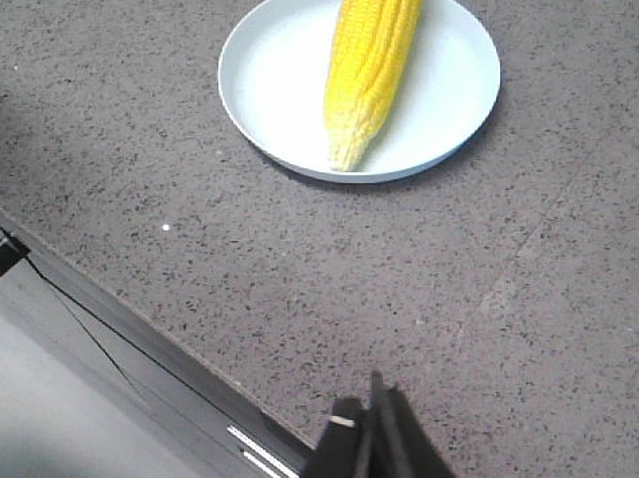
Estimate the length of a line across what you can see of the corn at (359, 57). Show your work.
Actual span ≈ 4.7 cm
Endpoints: (332, 51), (404, 69)
Span in the image = sqrt((404 - 332)^2 + (69 - 51)^2) = 74 px
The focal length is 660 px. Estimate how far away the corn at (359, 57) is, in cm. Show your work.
Depth = focal length * actual span / span in the image = 660 * 4.7 / 74 = 41.9 cm
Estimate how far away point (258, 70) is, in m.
0.456
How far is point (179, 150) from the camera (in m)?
0.426
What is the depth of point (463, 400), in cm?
33.8
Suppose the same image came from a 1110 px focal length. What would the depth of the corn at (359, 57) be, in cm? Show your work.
Depth = focal length * actual span / span in the image = 1110 * 4.7 / 74 = 70.5 cm
